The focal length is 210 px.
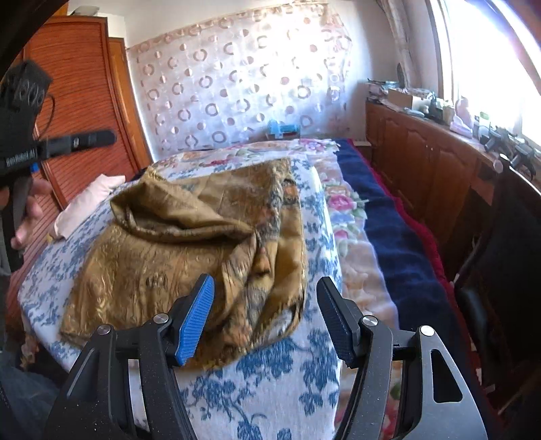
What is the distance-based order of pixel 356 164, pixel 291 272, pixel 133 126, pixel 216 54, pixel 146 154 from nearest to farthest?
pixel 291 272
pixel 356 164
pixel 216 54
pixel 133 126
pixel 146 154

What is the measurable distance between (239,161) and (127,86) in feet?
5.929

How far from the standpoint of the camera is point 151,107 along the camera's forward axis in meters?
1.811

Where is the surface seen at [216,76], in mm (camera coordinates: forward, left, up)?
(1643, 477, 1457)

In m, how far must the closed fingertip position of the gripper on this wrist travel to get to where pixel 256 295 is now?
0.039

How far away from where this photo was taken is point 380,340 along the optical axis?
5.6 cm

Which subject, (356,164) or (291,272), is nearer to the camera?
(291,272)

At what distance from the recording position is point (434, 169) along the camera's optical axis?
35.37 inches

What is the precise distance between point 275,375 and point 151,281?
13.3 centimetres

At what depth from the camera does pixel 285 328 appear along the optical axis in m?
0.154

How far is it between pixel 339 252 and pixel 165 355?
1.833ft

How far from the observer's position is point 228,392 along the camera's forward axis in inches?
4.69

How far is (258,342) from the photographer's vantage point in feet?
0.475

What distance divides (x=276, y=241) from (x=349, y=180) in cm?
75.9

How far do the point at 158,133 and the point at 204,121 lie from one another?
0.607 meters

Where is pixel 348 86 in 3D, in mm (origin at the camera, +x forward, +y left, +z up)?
(1603, -819, 1350)

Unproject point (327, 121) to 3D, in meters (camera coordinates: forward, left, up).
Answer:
(1.850, -0.630, 1.031)

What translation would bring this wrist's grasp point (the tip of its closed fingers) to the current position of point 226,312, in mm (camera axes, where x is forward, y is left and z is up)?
(15, 30, -30)

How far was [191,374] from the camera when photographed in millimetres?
133

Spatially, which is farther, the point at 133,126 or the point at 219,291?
the point at 133,126

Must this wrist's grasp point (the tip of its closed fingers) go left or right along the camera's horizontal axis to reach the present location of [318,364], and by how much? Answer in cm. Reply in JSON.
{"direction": "right", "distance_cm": 4.0}

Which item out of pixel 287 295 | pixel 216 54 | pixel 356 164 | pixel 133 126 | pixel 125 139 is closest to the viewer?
pixel 287 295

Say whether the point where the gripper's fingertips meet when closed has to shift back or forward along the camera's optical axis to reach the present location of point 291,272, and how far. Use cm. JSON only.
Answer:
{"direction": "forward", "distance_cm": 5.6}

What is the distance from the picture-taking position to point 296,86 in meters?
1.681

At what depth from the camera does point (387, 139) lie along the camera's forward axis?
1.453 m

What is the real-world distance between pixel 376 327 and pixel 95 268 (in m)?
0.281
